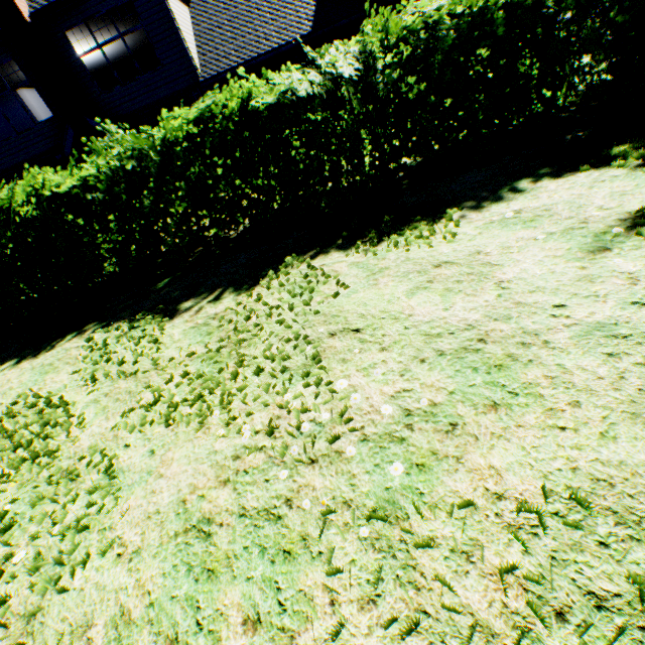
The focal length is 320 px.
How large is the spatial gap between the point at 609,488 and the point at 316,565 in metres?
1.50

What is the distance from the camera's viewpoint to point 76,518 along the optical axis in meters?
2.58

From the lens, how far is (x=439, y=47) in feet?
15.9

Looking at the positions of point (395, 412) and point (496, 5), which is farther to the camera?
point (496, 5)

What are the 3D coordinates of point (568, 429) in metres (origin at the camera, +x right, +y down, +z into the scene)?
(1.37, 0.60, 1.79)

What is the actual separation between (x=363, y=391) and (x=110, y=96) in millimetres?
16426

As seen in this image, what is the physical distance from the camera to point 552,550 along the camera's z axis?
1456 millimetres

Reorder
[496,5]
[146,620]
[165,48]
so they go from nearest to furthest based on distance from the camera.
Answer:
[146,620]
[496,5]
[165,48]

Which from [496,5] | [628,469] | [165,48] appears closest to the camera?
[628,469]

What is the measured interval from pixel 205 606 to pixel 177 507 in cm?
65

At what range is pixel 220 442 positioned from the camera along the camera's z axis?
2648 mm

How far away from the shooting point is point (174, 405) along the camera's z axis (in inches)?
128

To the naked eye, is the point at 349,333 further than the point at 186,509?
Yes

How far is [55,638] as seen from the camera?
1.92 metres

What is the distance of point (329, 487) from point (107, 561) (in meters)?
1.60

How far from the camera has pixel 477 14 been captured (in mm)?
4469

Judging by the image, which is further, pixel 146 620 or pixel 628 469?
pixel 146 620

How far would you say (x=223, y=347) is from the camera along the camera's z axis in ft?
12.6

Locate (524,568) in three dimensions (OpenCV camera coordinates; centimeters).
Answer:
(91, 111, 145)

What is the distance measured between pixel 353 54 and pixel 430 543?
6.27 meters

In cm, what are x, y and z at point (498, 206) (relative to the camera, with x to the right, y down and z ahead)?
(222, -147, 407)

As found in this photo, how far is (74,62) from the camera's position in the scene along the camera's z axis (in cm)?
1209

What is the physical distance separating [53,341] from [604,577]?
23.6 ft
